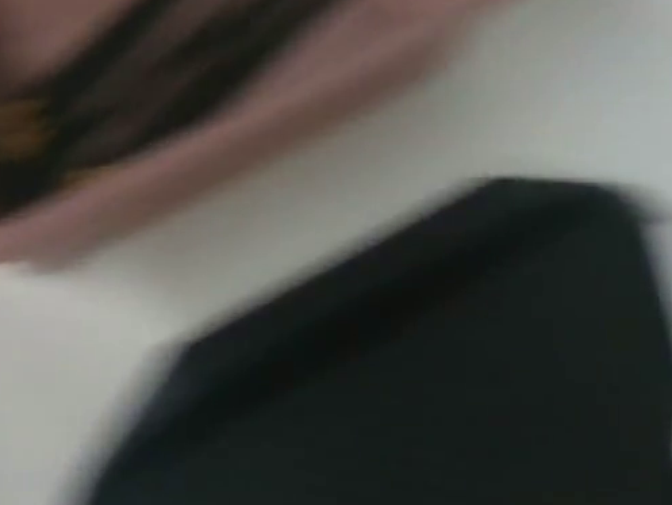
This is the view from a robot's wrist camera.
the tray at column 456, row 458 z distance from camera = 56 centimetres
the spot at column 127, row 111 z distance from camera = 65 centimetres
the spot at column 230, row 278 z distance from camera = 61 centimetres
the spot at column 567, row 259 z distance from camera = 60 centimetres
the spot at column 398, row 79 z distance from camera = 63 centimetres
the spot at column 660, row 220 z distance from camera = 61 centimetres
